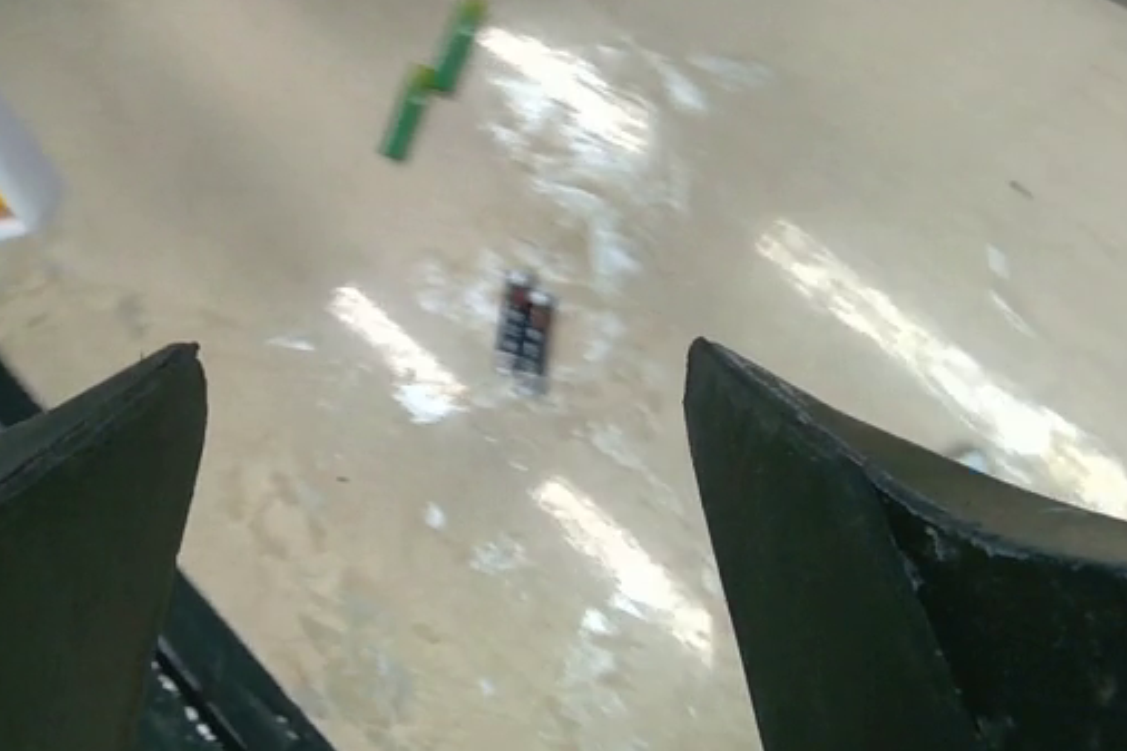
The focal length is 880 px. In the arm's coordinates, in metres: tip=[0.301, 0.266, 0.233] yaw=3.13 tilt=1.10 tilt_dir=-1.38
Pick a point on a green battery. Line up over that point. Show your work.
Green battery: pixel (417, 88)
Spot straight below the gripper: (641, 395)
Gap right in the picture ≈ -0.089 m
Gap up in the picture ≈ 0.134 m
Picture right, in the arm's axes = (cos(yaw), sin(yaw)) = (cos(3.13), sin(3.13)) = (-1.000, 0.012)
Picture up, in the arm's axes = (-sin(yaw), cos(yaw)) = (-0.012, -1.000)
Move = gap right × picture right + gap up × picture up = -0.089 × (-1.000, 0.012) + 0.134 × (-0.012, -1.000) = (0.087, -0.135) m
Goal = tip + move = (0.301, 0.266) + (0.087, -0.135) = (0.388, 0.131) m
Length of the move = √(0.087² + (-0.135)²) = 0.161 m
Lined up already (within 0.02 m)? 0.161 ≥ 0.02, so no
